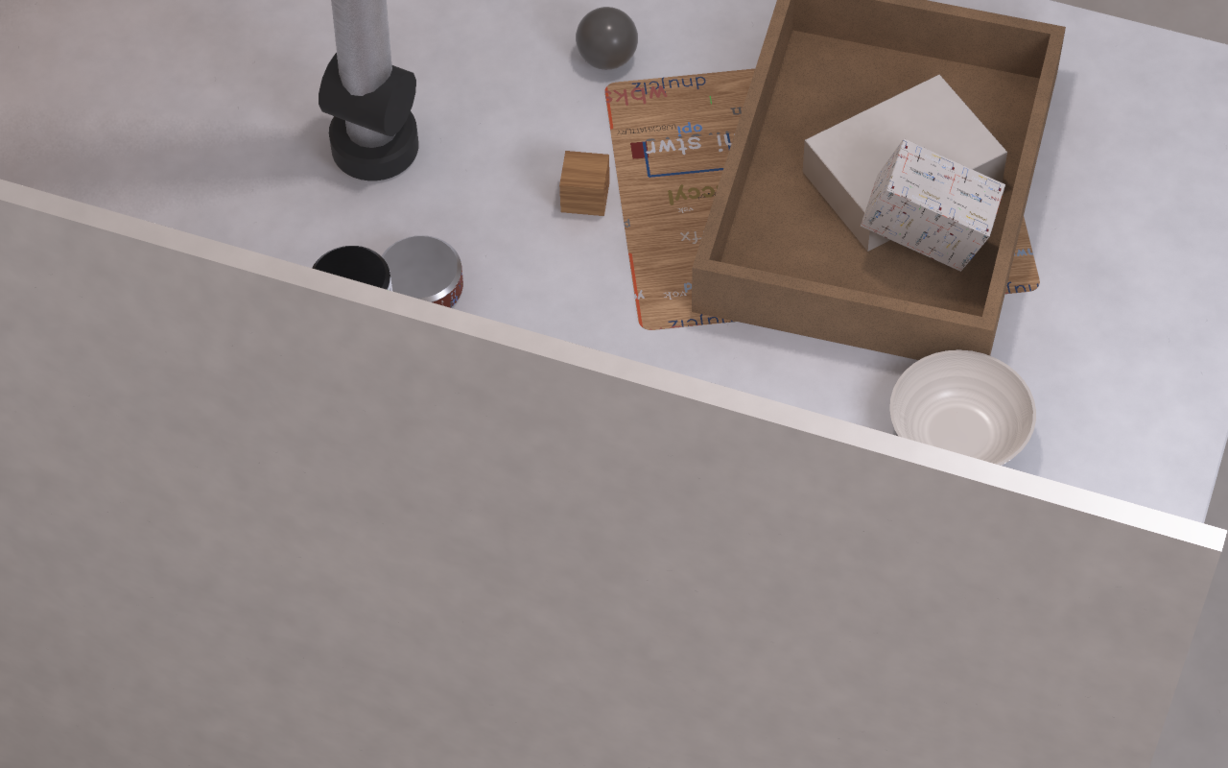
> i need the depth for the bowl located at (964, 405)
about 269 cm
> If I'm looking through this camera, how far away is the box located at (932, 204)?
about 269 cm
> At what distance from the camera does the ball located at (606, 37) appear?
about 289 cm
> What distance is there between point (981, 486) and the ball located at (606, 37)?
about 90 cm
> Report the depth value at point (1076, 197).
about 283 cm
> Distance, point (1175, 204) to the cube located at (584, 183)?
about 61 cm
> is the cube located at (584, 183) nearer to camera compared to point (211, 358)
no
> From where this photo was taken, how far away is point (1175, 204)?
about 283 cm
